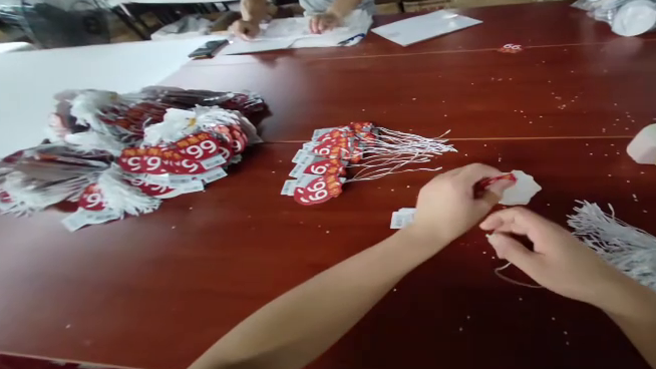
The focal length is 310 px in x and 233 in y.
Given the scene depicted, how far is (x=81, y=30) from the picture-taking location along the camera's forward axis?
6.814 feet

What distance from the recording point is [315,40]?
1.05 meters

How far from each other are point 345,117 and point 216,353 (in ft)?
1.85

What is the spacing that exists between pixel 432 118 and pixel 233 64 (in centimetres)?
87.4

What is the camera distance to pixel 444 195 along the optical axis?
335mm

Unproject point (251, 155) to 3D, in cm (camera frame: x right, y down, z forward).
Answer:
(-14.5, -8.4, 72.7)

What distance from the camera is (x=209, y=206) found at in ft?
2.15

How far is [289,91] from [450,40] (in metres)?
0.52

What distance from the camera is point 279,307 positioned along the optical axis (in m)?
0.32

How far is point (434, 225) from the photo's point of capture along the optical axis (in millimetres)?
335

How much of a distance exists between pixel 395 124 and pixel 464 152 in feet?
0.58

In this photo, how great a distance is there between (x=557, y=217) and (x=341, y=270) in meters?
0.30

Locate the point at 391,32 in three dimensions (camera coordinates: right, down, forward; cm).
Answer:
(20.6, -67.5, 97.6)

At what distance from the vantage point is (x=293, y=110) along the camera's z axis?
81.8 cm

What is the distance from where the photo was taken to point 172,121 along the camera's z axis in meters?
0.71

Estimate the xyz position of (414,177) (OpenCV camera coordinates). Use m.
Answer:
(0.144, -0.013, 0.510)

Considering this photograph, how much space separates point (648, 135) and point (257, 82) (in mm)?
999

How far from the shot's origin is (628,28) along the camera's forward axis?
0.57 meters
